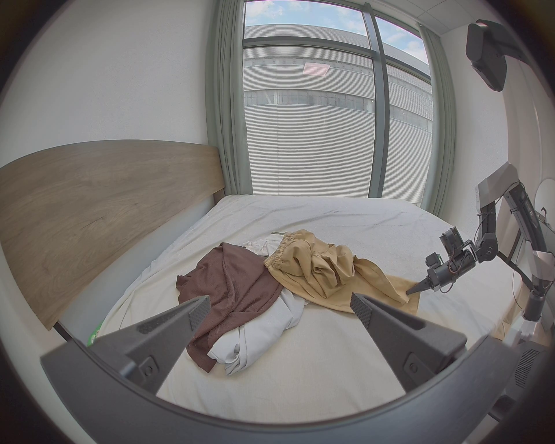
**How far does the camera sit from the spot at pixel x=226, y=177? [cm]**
The range from the camera to the spot at pixel x=226, y=177 is 134 centimetres.

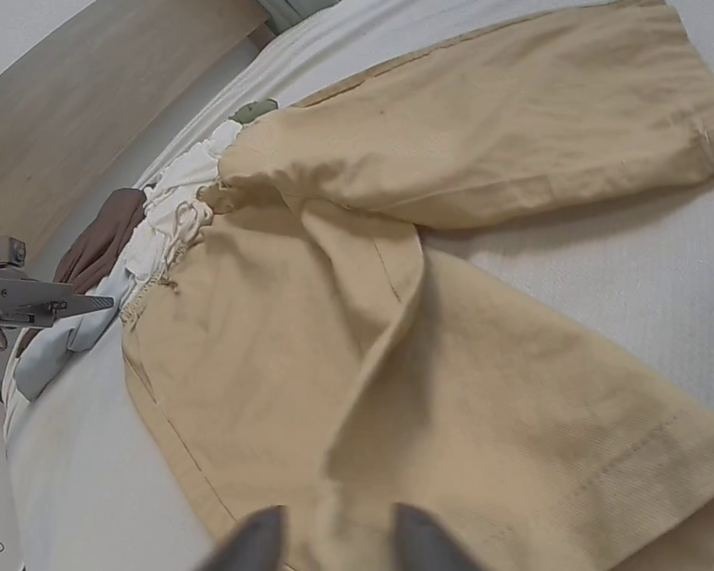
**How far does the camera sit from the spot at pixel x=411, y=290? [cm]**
The range from the camera to the spot at pixel x=411, y=290 is 14 centimetres.

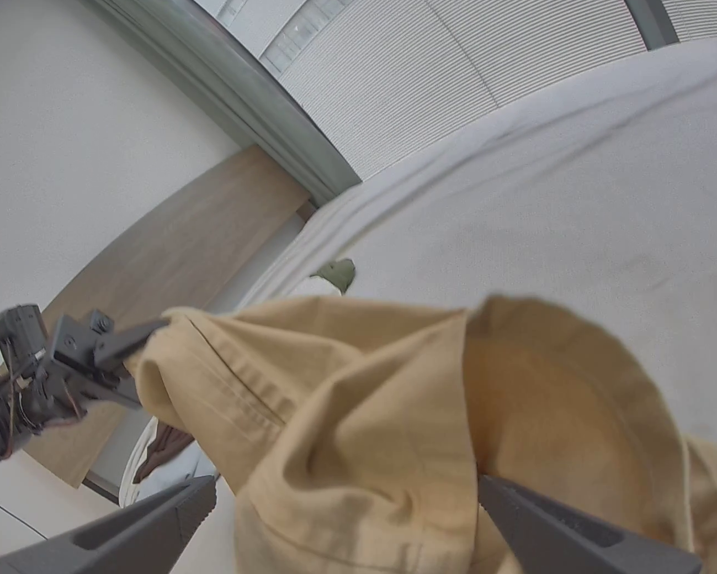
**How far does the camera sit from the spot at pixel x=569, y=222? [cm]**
The range from the camera to the spot at pixel x=569, y=222 is 24 centimetres.

